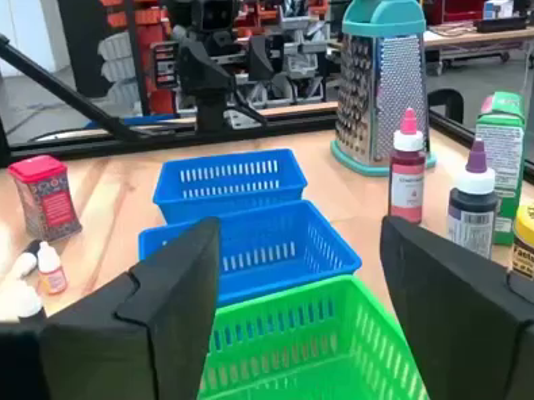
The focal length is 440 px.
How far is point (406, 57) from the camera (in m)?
0.531
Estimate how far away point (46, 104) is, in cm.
417.2
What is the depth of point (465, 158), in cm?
59.9
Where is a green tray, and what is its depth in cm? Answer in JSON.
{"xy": [306, 343], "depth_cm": 28.7}
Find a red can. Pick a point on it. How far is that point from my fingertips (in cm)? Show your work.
Where the fingertips would meet: pixel (300, 236), depth: about 10.9 cm
Red can: pixel (39, 172), depth: about 45.2 cm
Ahead = object depth - fingertip depth = 45.2 - 10.9 = 34.3 cm
Right of the fingertips: about -23.7 cm
Down from the fingertips: about -0.8 cm
Straight-line distance = sqrt(ahead^2 + right^2 + down^2) = sqrt(34.3^2 + (-23.7)^2 + (-0.8)^2) = 41.7 cm
